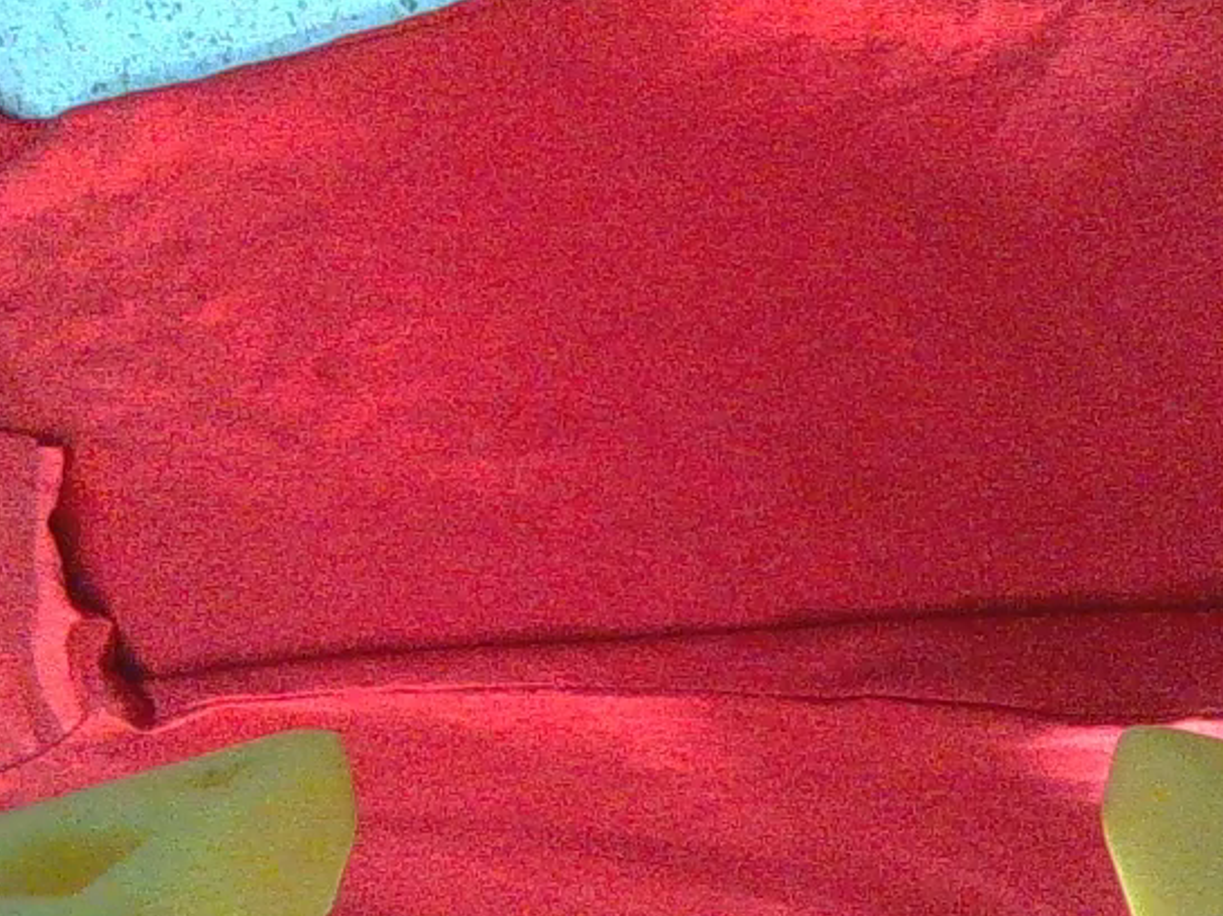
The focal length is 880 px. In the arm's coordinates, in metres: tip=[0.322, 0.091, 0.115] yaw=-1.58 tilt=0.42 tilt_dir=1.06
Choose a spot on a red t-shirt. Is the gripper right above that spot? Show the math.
Red t-shirt: pixel (766, 382)
Spot straight below the gripper: (900, 489)
Gap right in the picture ≈ -0.029 m
Gap up in the picture ≈ 0.022 m
Picture right, in the arm's axes = (cos(yaw), sin(yaw)) = (cos(-1.58), sin(-1.58)) = (-0.009, -1.000)
Picture up, in the arm's axes = (-sin(yaw), cos(yaw)) = (1.000, -0.009)
Move = gap right · picture right + gap up · picture up = -0.029 · (-0.009, -1.000) + 0.022 · (1.000, -0.009) = (0.022, 0.029) m
Target = tip + move = (0.322, 0.091) + (0.022, 0.029) = (0.344, 0.120) m
Length of the move = √(0.022² + 0.029²) = 0.036 m
Lined up (within 0.02 m)? 0.036 ≥ 0.02, so no
